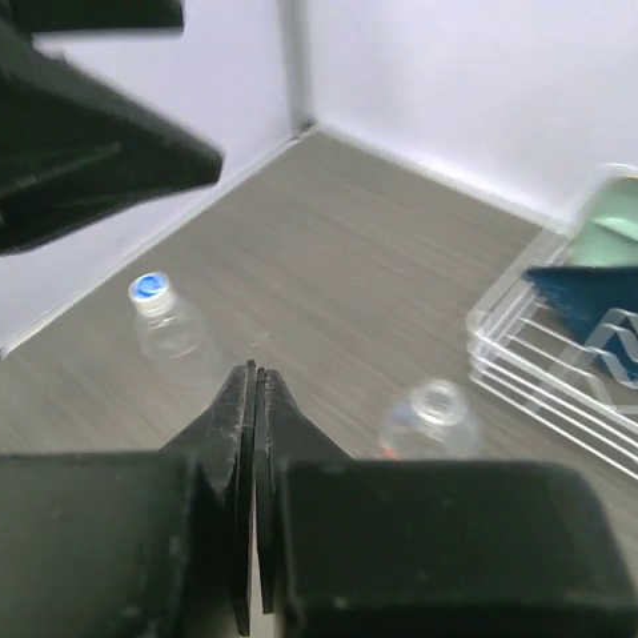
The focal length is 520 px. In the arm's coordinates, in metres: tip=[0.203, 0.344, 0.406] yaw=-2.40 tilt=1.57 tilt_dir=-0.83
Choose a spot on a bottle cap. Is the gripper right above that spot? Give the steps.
Bottle cap: pixel (151, 293)
Spot straight below the gripper: (331, 628)
Gap right in the picture ≈ -0.119 m
Gap up in the picture ≈ 0.204 m
Picture right, in the arm's axes = (cos(yaw), sin(yaw)) = (cos(-2.40), sin(-2.40)) = (-0.737, -0.675)
Picture up, in the arm's axes = (-sin(yaw), cos(yaw)) = (0.675, -0.737)
Move = gap right * picture right + gap up * picture up = -0.119 * (-0.737, -0.675) + 0.204 * (0.675, -0.737) = (0.225, -0.070) m
Target = tip + move = (0.203, 0.344) + (0.225, -0.070) = (0.428, 0.274) m
Distance to move = sqrt(0.225^2 + (-0.070)^2) = 0.236 m
Lined up (within 0.02 m)? 0.236 >= 0.02, so no
